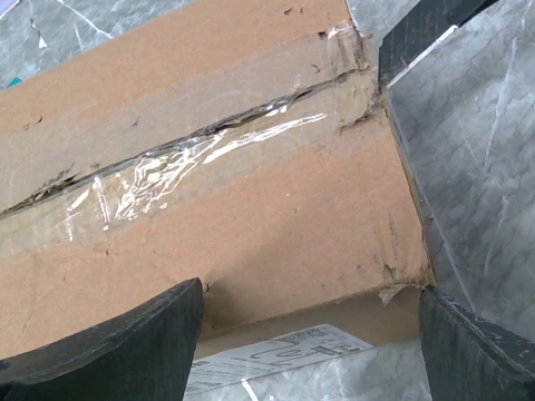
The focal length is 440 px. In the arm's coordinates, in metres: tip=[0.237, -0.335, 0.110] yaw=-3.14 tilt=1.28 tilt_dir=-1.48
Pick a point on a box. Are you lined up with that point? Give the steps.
Box: pixel (213, 146)
Where the gripper would land, going straight down: (309, 292)
Error right in the picture ≈ -0.038 m
Error up in the picture ≈ 0.058 m
Picture right, in the arm's axes = (cos(yaw), sin(yaw)) = (cos(-3.14), sin(-3.14)) = (-1.000, -0.002)
Picture up, in the arm's axes = (-sin(yaw), cos(yaw)) = (0.002, -1.000)
Move = error right * picture right + error up * picture up = -0.038 * (-1.000, -0.002) + 0.058 * (0.002, -1.000) = (0.038, -0.058) m
New position = tip + move = (0.237, -0.335) + (0.038, -0.058) = (0.275, -0.393) m
Length of the move = sqrt(0.038^2 + (-0.058)^2) = 0.069 m
Lined up (within 0.02 m)? 0.069 >= 0.02, so no
